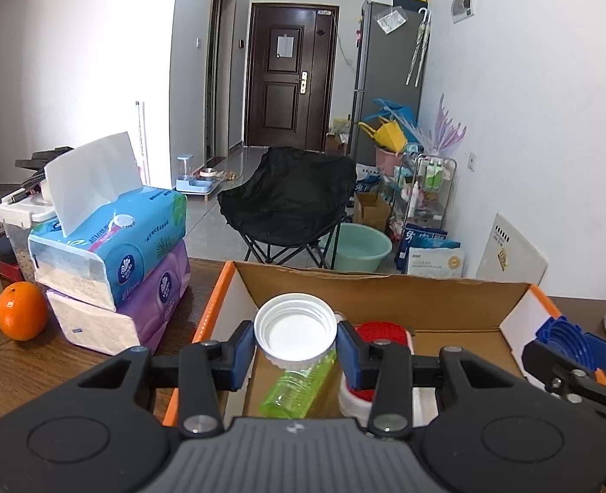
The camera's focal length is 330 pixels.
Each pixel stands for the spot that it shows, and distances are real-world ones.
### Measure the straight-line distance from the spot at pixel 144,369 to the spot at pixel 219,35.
Close to 406 cm.

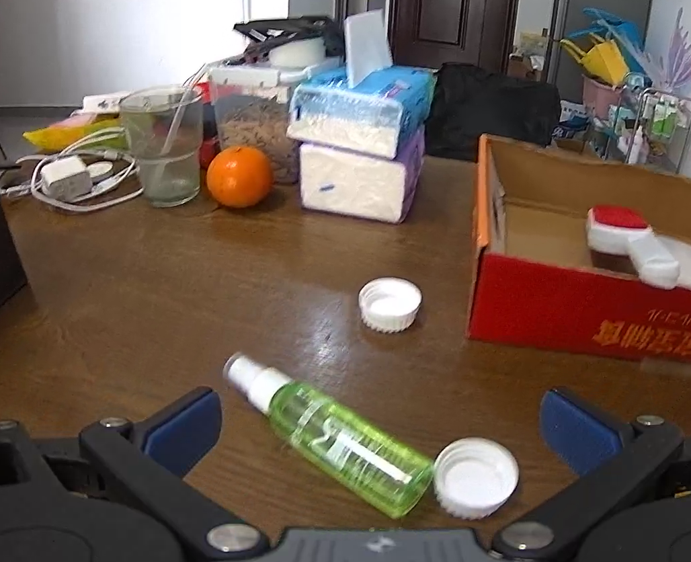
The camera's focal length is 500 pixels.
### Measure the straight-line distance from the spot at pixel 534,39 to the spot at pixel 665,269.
Close to 435 cm.

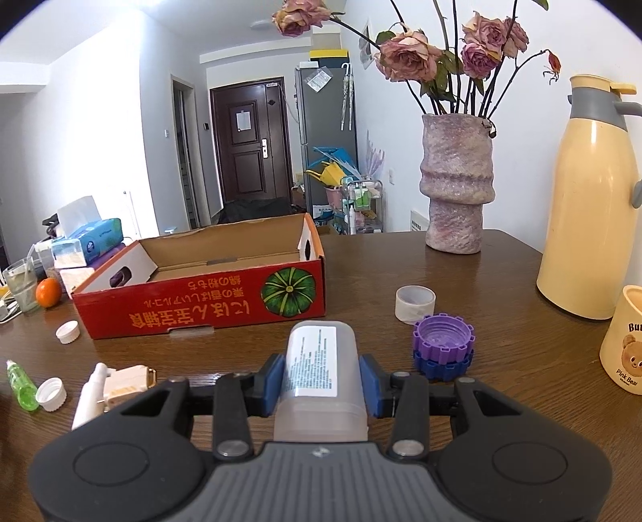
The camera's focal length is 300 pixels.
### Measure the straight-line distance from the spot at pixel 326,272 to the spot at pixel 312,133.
Close to 270 cm.

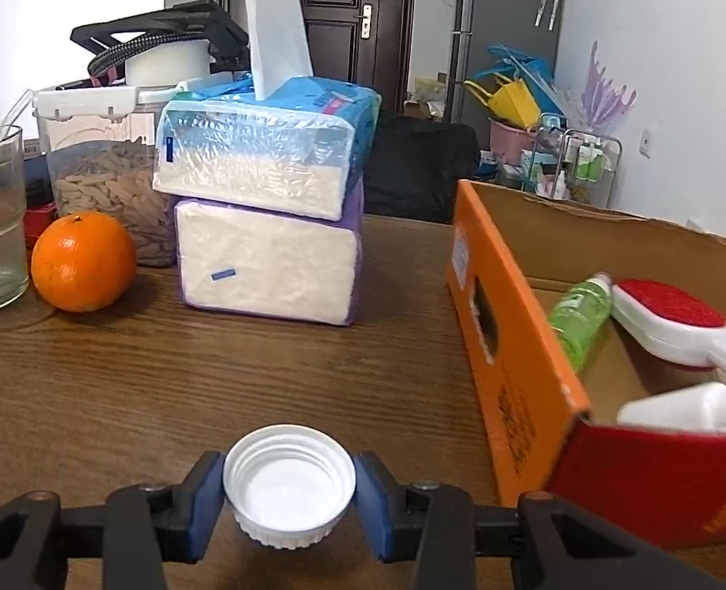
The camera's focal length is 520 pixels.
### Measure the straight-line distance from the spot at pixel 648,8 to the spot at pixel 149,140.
Close to 194 cm.

